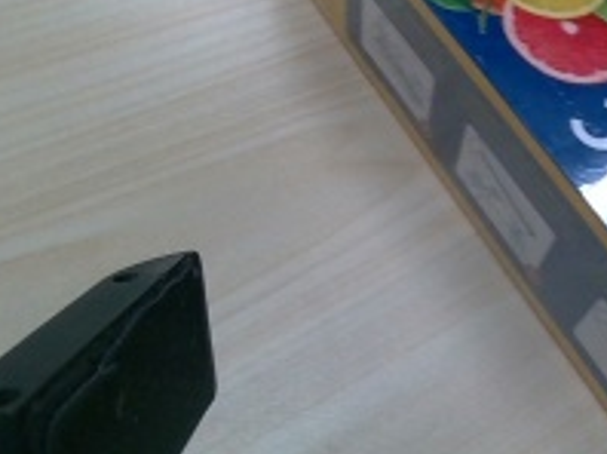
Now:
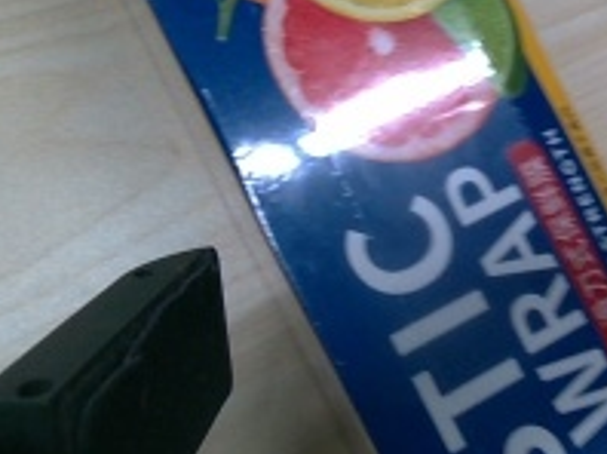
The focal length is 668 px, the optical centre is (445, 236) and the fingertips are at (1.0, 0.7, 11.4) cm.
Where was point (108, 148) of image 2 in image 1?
[372, 165]
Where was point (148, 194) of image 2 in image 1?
[399, 192]
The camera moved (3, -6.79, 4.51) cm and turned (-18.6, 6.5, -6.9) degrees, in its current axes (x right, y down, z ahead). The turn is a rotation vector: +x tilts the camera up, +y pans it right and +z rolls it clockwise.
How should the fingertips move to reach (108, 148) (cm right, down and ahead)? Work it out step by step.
Match in image 1: (372, 165)
Lens distortion: small
Corrected for the turn = (372, 165) rotated by (18.6, -6.5, 6.9) degrees = (307, -89)
Parallax in y = -89 − 148 = -237 px
Pixels from centre = -89 − 236 = -325 px
Depth = (focal length × move down − pixels from centre × move ahead) / parallax = (668 × (-6.79) − (-325) × 4.51) / (-237) = (-4535.72 − (-1465.75)) / (-237) = -3069.97 / (-237) = 13.0 cm
Right of the camera = (x − centre x) × depth / focal length = (108 − 445) × 13.0 / 668 = -6.6 cm
Down from the camera = (y − centre y) × depth / focal length = (148 − 236) × 13.0 / 668 = -1.7 cm
Offset = (right, down, depth) − fingertips = (-6.6, -1.7, 13.0) − (1.0, 0.7, 11.4) = (-7.6, -2.4, 1.6) cm
Is that point where the fingertips would close? no
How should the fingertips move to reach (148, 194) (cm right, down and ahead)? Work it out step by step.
Match in image 1: (399, 192)
Lens distortion: small
Corrected for the turn = (399, 192) rotated by (18.6, -6.5, 6.9) degrees = (335, -52)
Parallax in y = -52 − 194 = -246 px
Pixels from centre = -52 − 236 = -288 px
Depth = (focal length × move down − pixels from centre × move ahead) / parallax = (668 × (-6.79) − (-288) × 4.51) / (-246) = (-4535.72 − (-1298.88)) / (-246) = -3236.84 / (-246) = 13.2 cm
Right of the camera = (x − centre x) × depth / focal length = (148 − 445) × 13.2 / 668 = -5.9 cm
Down from the camera = (y − centre y) × depth / focal length = (194 − 236) × 13.2 / 668 = -0.8 cm
Offset = (right, down, depth) − fingertips = (-5.9, -0.8, 13.2) − (1.0, 0.7, 11.4) = (-6.9, -1.5, 1.8) cm
Is that point where the fingertips would close? no
